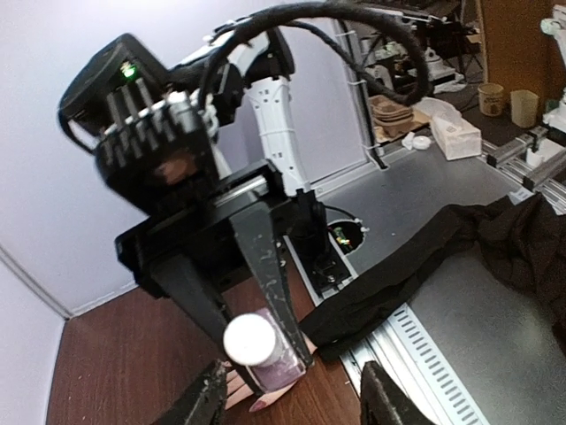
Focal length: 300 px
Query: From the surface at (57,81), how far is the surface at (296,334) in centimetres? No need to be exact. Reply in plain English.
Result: It's about 66 centimetres.
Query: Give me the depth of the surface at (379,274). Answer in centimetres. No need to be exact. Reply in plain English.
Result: 44 centimetres from the camera.
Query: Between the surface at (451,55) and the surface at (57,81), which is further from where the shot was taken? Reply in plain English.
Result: The surface at (451,55) is farther.
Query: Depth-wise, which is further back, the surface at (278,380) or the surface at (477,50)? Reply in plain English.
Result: Probably the surface at (477,50).
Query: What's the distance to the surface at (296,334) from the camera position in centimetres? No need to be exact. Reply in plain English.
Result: The depth is 13 centimetres.
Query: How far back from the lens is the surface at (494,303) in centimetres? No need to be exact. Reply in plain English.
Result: The depth is 37 centimetres.
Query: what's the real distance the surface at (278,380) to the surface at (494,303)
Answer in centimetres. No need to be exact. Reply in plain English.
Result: About 41 centimetres.
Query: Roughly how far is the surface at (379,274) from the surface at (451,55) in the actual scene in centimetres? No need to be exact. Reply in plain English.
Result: I'd say 394 centimetres.
